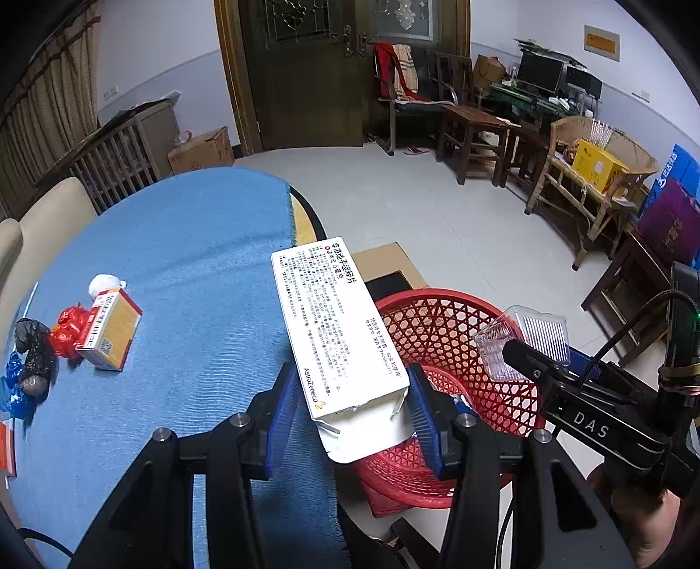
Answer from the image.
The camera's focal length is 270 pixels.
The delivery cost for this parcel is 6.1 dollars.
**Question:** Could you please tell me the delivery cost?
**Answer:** 6.1 dollars

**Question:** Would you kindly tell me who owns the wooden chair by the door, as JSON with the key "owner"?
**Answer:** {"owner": "cannot tell from the photo"}

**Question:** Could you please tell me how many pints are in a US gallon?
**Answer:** There are 8 US pints in a US gallon.

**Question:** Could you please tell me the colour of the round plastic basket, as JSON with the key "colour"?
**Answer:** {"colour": "red"}

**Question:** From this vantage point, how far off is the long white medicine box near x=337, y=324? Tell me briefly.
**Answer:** The camera sees the long white medicine box near x=337, y=324 at a depth of 0.4ft.

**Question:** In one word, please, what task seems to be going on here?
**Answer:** Sorting

